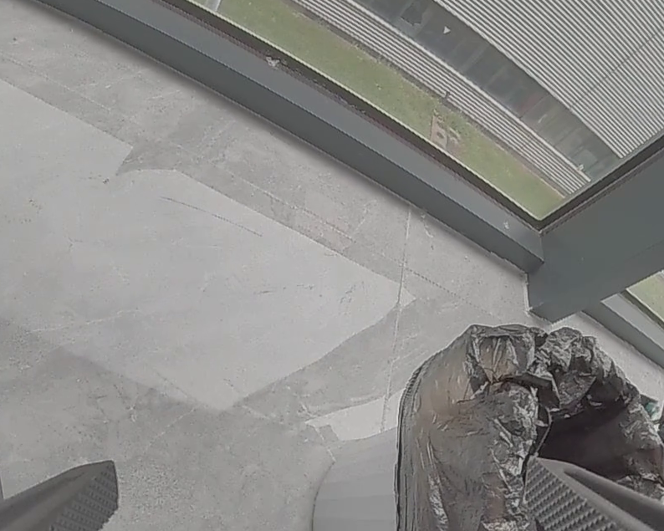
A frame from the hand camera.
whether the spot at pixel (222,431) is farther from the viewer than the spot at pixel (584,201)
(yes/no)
no

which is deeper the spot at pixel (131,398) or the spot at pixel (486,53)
the spot at pixel (486,53)

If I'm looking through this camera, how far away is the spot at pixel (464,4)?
roughly 49.4 cm

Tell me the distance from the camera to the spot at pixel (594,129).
roughly 59.0 cm

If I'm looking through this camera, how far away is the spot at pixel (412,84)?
roughly 60.0 cm

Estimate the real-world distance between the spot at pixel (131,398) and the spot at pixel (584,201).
roughly 72.8 cm

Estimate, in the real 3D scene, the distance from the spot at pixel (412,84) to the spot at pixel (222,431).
roughly 52.2 cm

